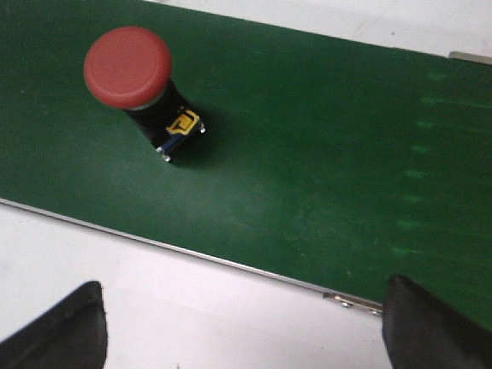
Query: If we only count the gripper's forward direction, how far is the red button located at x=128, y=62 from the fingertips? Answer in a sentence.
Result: Looking down the gripper's axis, the fingertips are behind the red button located at x=128, y=62 by 81 mm.
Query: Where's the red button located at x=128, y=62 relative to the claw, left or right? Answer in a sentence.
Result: Relative to the gripper, the red button located at x=128, y=62 is on the left.
